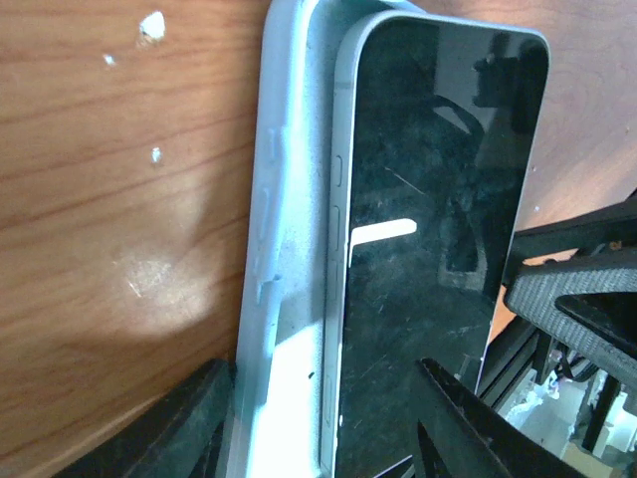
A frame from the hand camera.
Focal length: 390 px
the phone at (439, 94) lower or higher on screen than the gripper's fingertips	Higher.
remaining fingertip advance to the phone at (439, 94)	3.0 centimeters.
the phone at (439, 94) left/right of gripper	Right.
